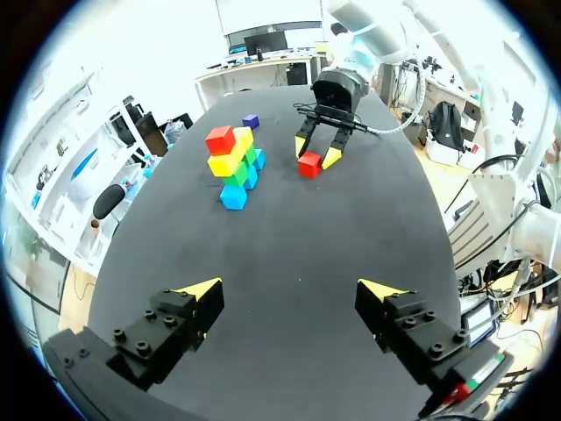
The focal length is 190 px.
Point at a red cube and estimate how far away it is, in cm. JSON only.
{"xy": [308, 162], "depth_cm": 29.6}
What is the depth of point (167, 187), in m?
0.360
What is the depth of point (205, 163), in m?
0.387
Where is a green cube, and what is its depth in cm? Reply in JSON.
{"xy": [238, 177], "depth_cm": 26.7}
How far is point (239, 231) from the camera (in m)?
0.268
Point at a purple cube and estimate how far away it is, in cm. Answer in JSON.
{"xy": [252, 120], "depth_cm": 42.9}
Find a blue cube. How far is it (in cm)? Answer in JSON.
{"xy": [232, 196], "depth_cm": 27.1}
